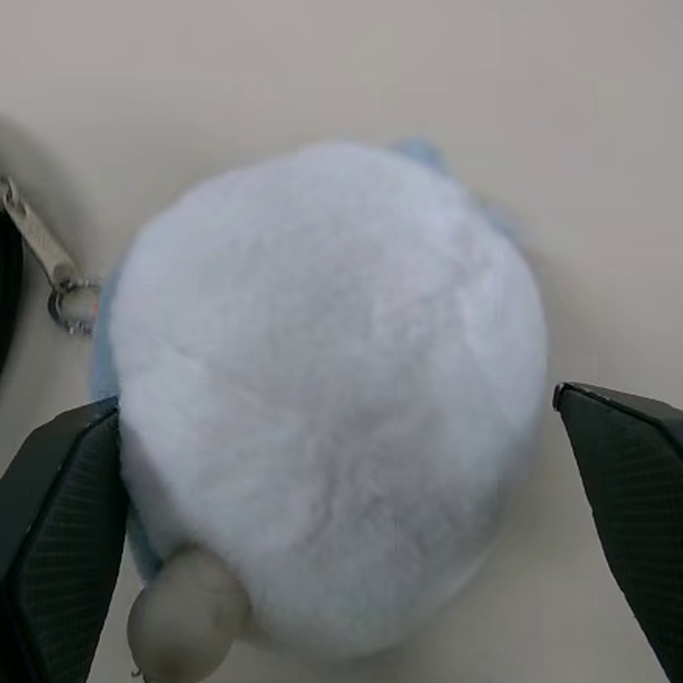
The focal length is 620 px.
Planning a pinch grasp on the small blue-white plush charm: how wide is it (cm)? Round it. Answer in JSON.
=> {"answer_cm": 7}
